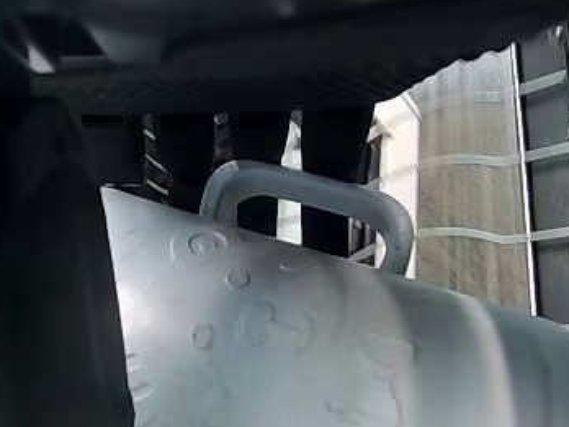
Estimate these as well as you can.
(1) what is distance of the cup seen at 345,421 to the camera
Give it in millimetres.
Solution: 80 millimeters.
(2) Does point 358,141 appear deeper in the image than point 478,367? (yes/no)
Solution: Yes.
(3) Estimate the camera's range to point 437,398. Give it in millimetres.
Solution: 81 millimeters.
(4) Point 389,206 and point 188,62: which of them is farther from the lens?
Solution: Point 389,206.
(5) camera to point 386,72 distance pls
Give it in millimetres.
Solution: 78 millimeters.
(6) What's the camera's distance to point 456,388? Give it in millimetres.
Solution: 82 millimeters.
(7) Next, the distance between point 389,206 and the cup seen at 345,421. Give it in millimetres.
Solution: 45 millimeters.
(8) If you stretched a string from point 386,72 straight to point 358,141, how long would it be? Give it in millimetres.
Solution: 32 millimeters.
